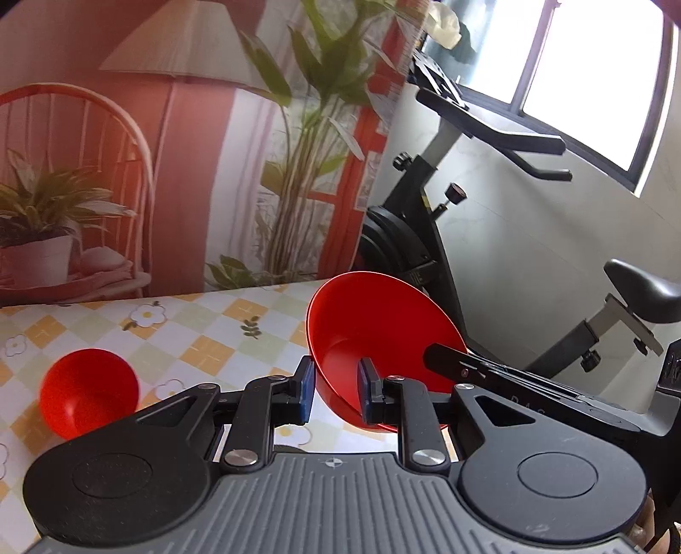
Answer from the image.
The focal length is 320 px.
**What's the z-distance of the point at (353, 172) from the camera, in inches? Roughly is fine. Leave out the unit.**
27

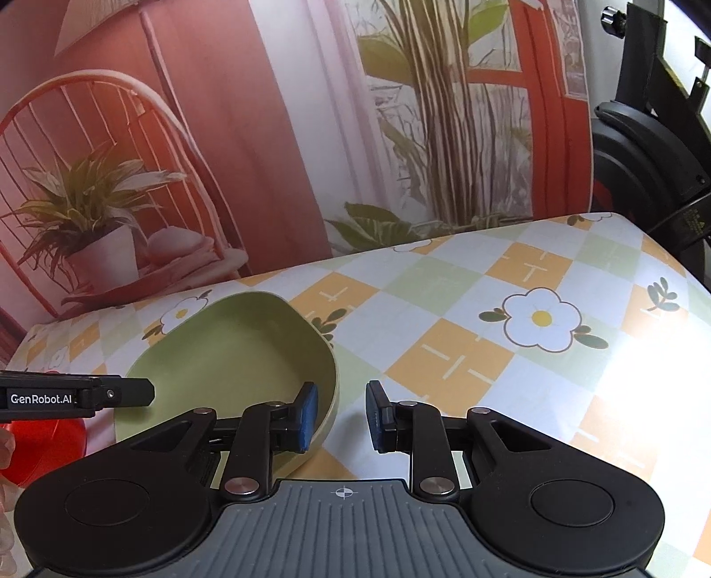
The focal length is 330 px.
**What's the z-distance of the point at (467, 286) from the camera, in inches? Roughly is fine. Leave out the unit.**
9

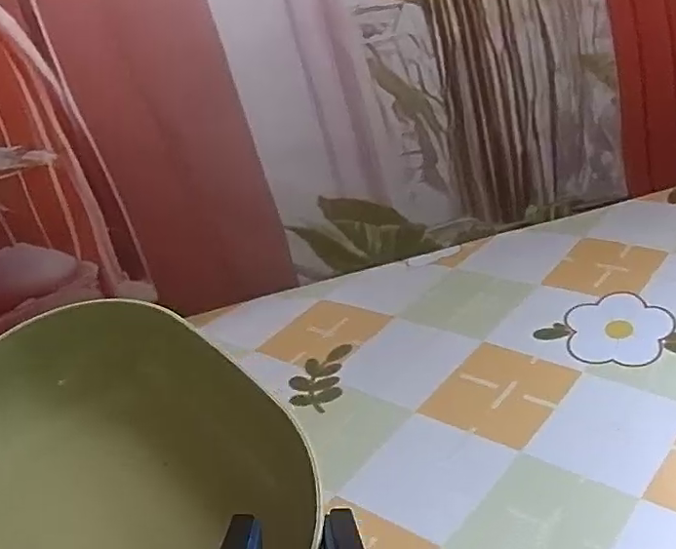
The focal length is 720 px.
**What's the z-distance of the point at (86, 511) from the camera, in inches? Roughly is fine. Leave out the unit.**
7

